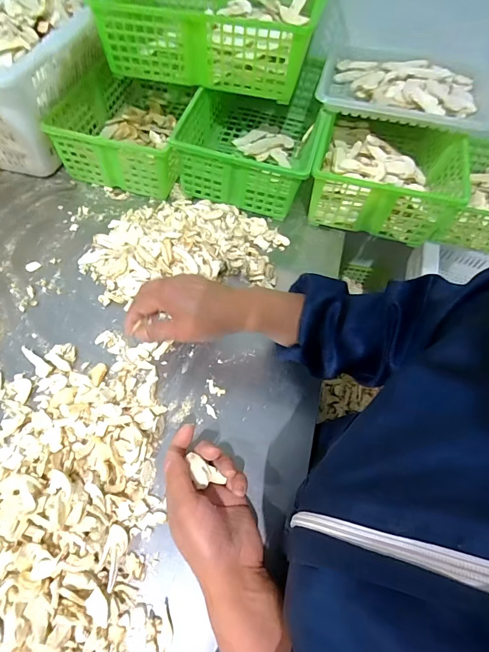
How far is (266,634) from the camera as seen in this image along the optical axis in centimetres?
27.7

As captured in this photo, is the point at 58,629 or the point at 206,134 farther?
the point at 206,134

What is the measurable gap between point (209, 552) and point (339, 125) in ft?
2.55

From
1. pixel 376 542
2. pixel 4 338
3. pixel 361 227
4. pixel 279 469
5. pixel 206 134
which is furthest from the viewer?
pixel 206 134

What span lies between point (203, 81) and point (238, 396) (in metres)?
0.52

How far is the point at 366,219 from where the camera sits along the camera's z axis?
1.936 ft

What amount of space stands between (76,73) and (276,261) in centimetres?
48.0

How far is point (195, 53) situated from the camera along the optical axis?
0.56m

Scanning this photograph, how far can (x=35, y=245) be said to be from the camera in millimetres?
548

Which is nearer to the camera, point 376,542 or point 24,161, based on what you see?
point 376,542

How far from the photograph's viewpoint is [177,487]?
0.32 metres

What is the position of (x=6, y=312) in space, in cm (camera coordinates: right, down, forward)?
(-34.2, -1.8, 47.9)

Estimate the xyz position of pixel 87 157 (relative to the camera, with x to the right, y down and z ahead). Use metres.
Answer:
(-0.264, -0.277, 0.579)

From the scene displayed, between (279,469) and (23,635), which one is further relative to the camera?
(279,469)

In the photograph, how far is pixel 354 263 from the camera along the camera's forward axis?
3.621 ft

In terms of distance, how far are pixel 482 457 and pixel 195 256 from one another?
420mm

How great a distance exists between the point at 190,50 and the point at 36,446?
60.8cm

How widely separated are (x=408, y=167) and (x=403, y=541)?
1.871 feet

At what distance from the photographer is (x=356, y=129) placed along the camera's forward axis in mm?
727

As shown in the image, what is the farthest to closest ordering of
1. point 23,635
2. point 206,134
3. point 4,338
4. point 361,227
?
point 206,134 → point 361,227 → point 4,338 → point 23,635

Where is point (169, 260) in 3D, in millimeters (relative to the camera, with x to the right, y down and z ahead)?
(-116, -97, 532)

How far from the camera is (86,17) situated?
1.983 ft

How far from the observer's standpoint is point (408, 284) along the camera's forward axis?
38.7 cm
